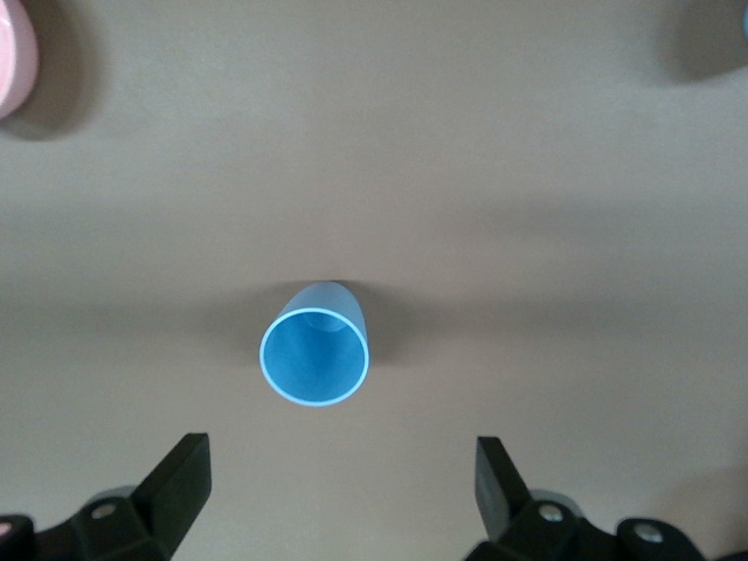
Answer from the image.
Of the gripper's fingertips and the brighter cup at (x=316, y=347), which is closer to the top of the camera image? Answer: the brighter cup at (x=316, y=347)
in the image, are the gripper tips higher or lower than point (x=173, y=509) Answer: higher
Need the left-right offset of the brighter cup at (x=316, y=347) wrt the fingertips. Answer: left by 4.2cm
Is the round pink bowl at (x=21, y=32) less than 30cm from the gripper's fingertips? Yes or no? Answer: no
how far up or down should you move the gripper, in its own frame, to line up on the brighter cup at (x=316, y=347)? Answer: down by 2.8cm
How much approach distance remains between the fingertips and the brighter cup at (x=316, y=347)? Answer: around 24.5cm
